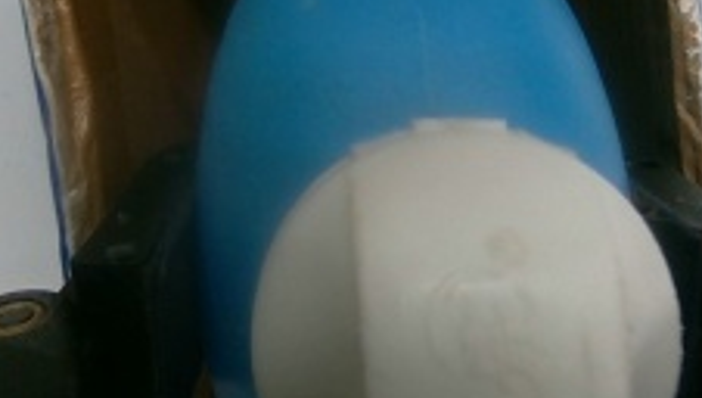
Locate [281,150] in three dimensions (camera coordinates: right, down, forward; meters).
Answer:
(-0.008, -0.005, 0.073)

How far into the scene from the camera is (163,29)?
6.23 inches

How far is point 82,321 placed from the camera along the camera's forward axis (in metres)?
0.072

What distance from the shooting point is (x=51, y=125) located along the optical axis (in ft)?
0.325

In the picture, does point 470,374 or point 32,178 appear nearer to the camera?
point 470,374

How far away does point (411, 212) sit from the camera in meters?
0.058

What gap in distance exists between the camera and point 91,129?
0.104 m

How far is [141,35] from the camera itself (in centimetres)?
13.7

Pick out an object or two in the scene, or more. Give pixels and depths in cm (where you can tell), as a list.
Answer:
- blue bottle [405,97]
- white cap [476,324]: 5.3 cm

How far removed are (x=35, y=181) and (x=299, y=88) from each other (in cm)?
22.7

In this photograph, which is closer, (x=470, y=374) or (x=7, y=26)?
(x=470, y=374)

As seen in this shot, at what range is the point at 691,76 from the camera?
0.099m

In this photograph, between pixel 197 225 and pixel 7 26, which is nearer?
pixel 197 225

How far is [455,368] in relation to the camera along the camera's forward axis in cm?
5.3

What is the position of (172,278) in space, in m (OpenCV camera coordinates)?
(-0.020, 0.009, 0.075)
